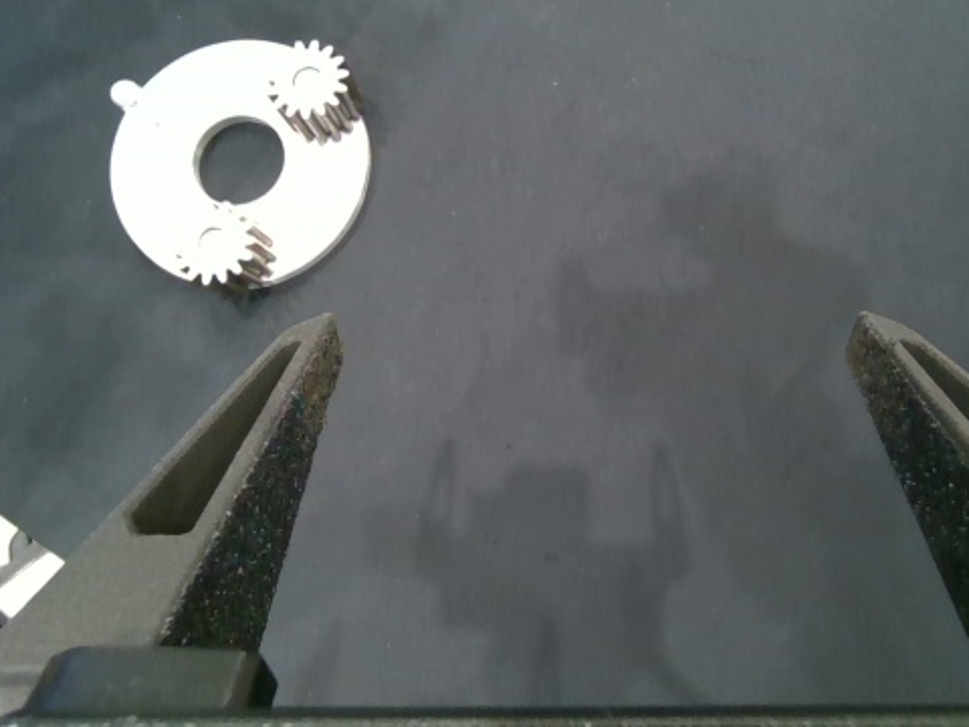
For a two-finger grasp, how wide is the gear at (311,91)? The width of the gear at (311,91) is 4.0 cm.
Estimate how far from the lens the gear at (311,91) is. From the lens, the gear at (311,91) is about 33.0 cm away.
